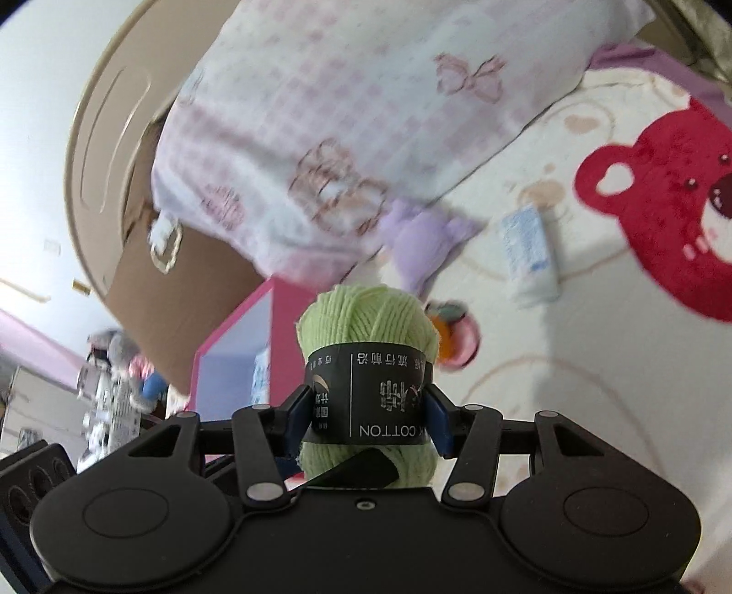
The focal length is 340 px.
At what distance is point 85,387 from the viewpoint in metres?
1.259

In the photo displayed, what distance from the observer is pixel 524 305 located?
0.264 metres

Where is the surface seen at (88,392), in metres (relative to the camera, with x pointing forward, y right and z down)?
(1.268, -1.380, 0.374)

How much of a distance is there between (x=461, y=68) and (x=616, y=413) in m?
0.339

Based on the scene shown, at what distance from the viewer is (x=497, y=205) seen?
30.9 cm

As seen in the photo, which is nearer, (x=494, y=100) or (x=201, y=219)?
(x=494, y=100)

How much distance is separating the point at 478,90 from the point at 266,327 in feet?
1.394

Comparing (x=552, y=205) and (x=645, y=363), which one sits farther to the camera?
(x=552, y=205)

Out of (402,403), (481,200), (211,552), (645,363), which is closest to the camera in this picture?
(211,552)

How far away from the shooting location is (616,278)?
0.669ft

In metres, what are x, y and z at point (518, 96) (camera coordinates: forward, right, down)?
(0.270, 0.158, -0.227)

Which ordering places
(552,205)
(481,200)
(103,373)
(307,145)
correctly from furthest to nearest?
(103,373), (307,145), (481,200), (552,205)

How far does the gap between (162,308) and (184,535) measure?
76.0 centimetres

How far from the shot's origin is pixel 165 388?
1.201m

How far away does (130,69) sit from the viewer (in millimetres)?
357

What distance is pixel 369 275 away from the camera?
0.430 meters

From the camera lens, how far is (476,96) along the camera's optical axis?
0.286 metres

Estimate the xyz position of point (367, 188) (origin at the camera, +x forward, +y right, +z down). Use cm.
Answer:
(37.5, 0.3, -14.9)

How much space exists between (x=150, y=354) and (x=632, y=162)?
997 mm

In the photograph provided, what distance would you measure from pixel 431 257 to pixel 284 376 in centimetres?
19.1

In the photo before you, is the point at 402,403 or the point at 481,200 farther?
the point at 481,200

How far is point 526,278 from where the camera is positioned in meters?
0.253

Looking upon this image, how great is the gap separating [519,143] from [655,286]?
21.0 centimetres
